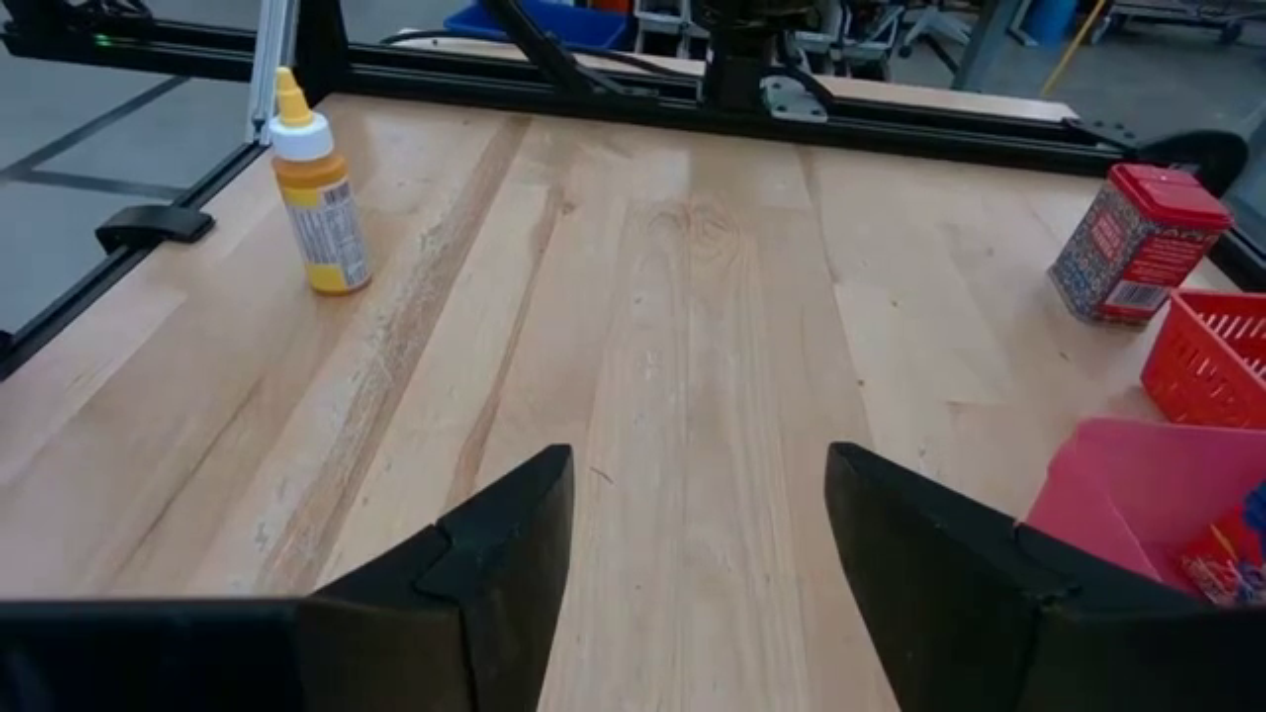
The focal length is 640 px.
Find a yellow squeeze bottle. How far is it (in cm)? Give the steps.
Position in the image: (319, 188)
Opposite edges: (277, 68), (349, 292)
Apparent size = √((349 - 277)² + (292 - 68)²) = 235 px
Actual size ≈ 11.8 cm
Depth = focal length × actual size / apparent size = 640 × 11.8 / 235 = 32.1 cm
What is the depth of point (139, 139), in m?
2.177
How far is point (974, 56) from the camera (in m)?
2.216
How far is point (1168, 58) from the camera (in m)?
3.759
